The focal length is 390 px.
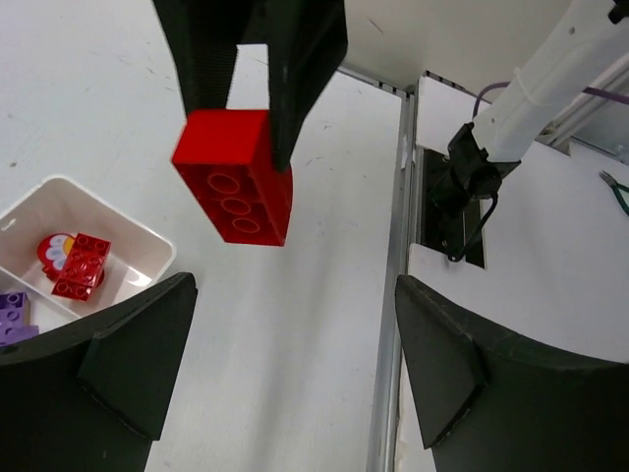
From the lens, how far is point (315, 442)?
1.350ft

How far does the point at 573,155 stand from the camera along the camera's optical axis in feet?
2.696

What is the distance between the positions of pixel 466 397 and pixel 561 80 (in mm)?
422

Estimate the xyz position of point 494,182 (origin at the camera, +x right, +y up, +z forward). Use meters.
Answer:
(0.250, 0.076, 0.510)

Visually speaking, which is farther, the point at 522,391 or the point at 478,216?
the point at 478,216

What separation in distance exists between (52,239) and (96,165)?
0.128 meters

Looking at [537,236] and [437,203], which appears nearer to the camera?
[437,203]

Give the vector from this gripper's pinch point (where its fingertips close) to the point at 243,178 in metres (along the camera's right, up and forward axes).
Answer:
(-0.019, 0.041, 0.001)

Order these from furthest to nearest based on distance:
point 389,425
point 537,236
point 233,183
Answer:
1. point 537,236
2. point 389,425
3. point 233,183

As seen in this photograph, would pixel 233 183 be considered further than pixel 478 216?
No

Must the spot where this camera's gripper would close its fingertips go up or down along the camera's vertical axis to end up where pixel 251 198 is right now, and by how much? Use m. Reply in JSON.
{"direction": "up", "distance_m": 0.034}

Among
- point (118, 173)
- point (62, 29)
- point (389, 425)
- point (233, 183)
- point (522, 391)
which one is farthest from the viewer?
point (62, 29)

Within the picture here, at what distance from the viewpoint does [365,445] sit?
42.5 centimetres

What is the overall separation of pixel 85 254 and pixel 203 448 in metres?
0.224

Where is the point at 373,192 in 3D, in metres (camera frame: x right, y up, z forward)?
(0.104, 0.074, 0.600)

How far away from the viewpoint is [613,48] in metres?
0.346

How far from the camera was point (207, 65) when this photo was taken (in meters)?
0.168

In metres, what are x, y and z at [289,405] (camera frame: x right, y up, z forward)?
(-0.019, -0.181, 0.420)

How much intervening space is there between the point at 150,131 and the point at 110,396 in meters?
0.503

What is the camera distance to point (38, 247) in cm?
38.4

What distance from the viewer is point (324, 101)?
0.661 m

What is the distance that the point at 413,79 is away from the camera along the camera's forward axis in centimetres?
79.8

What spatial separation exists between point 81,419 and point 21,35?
2.164 feet

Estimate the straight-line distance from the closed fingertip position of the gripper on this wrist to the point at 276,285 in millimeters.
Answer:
334

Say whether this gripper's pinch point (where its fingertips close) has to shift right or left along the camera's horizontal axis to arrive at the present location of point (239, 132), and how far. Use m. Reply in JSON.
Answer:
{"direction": "left", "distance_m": 0.020}

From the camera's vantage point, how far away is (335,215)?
0.556 metres

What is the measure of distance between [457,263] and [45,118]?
0.599 metres
